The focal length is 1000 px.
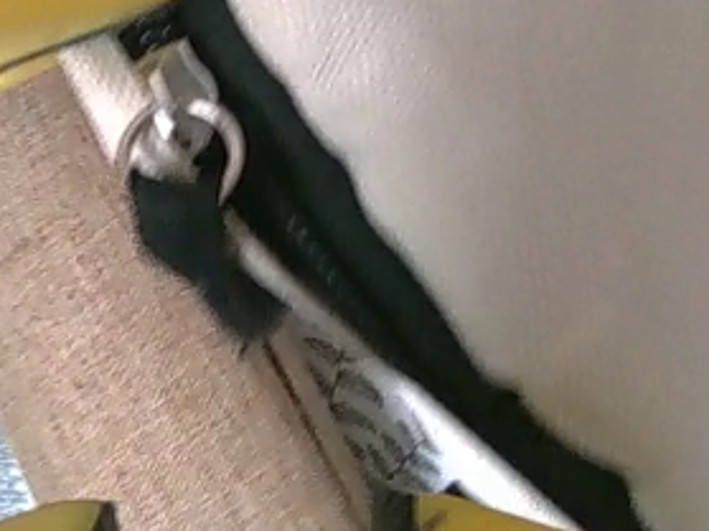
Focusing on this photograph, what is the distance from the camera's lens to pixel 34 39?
8.6 centimetres

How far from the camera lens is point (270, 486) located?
0.623ft

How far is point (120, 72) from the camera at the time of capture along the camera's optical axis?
0.097m

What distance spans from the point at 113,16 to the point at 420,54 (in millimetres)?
31

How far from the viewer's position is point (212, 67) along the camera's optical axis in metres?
0.098

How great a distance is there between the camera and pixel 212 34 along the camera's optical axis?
0.098 m

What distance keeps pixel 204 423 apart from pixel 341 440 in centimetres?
2.9

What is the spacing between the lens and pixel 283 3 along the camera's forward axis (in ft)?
0.308

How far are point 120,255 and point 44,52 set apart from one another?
10.2 cm

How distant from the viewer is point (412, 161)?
99 mm

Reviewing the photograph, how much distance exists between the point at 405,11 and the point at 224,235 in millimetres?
29

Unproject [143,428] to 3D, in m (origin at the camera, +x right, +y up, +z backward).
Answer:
(-0.041, -0.031, -0.193)

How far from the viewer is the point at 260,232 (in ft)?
0.337

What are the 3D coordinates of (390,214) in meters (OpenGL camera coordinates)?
(0.003, 0.005, -0.099)

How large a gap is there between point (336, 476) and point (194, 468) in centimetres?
2.7

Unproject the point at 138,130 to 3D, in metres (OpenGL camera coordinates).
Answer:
(-0.022, 0.013, -0.097)

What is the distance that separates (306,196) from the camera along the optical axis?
99 millimetres
